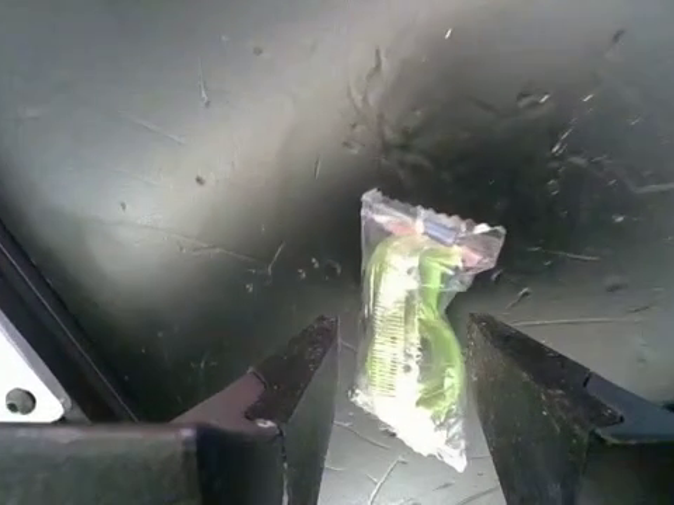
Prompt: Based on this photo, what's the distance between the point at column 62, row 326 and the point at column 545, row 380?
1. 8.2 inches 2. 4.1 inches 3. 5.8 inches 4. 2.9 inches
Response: 3.

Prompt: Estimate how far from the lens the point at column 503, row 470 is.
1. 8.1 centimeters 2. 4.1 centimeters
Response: 1.

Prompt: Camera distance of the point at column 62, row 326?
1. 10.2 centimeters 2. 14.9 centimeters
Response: 2.

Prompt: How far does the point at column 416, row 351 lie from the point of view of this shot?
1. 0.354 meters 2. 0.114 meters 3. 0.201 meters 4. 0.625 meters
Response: 2.

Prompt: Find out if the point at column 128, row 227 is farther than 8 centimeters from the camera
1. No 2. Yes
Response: 2.

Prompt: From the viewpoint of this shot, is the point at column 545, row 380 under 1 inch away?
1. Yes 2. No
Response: 2.

